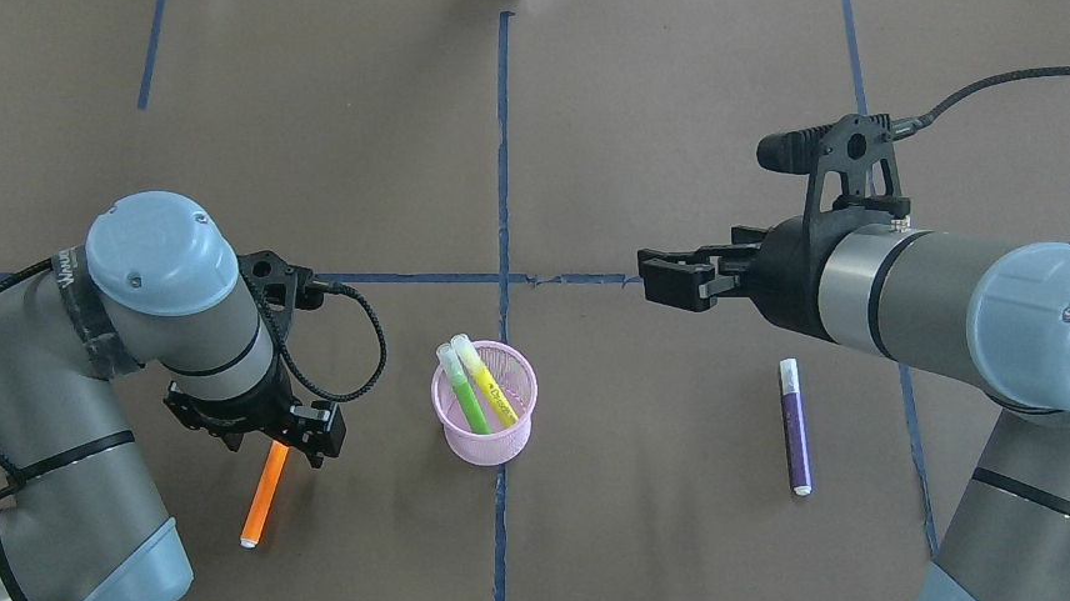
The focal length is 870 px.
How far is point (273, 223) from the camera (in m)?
0.923
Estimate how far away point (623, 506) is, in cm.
81.4
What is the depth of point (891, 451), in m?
0.834
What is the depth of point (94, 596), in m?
0.512
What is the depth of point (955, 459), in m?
0.832
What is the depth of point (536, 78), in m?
0.986
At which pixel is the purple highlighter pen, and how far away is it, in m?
(796, 434), 0.833 m
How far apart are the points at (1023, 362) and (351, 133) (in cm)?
74.5
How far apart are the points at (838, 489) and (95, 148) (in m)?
0.847
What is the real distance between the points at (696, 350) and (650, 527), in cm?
18.6
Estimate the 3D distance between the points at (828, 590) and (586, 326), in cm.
33.7
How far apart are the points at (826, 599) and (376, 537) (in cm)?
41.2
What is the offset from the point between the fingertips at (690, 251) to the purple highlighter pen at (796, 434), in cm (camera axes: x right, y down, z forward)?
13.0, 15.1, 15.2
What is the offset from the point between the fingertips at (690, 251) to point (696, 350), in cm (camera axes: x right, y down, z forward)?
4.3, 7.0, 19.0
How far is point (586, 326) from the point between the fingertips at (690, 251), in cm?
22.0
